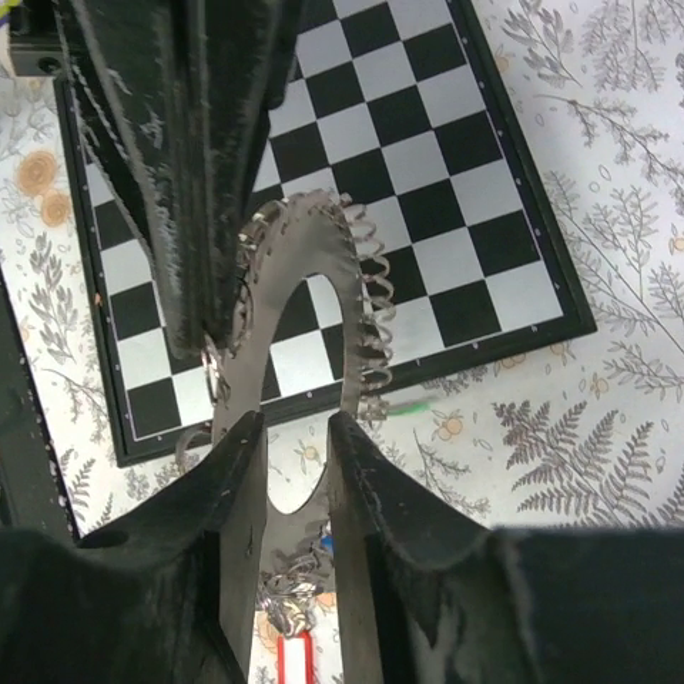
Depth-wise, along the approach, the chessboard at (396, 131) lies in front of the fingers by 29.2 cm.
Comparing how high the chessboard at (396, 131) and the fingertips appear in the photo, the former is higher.
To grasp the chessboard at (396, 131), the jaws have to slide right.
